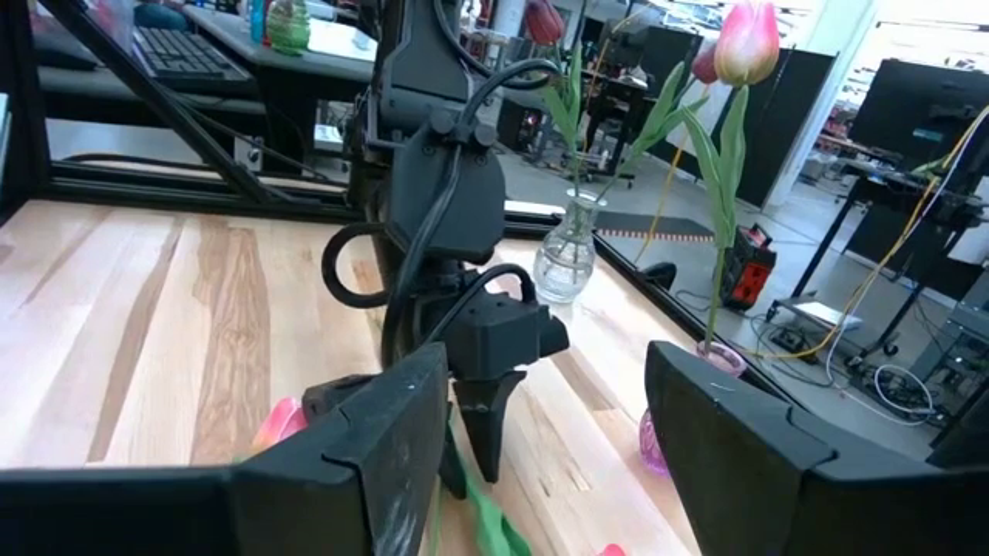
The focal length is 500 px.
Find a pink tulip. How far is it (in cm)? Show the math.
Pixel: (747, 54)
Opposite edges: (719, 41), (779, 46)
Apparent size = √((779 - 719)² + (46 - 41)²) = 60 px
True size ≈ 3.3 cm
Distance from the camera = focal length × true size / apparent size = 500 × 3.3 / 60 = 27.5 cm
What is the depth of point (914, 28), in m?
4.281
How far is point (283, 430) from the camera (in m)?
0.313
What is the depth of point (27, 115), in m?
0.502
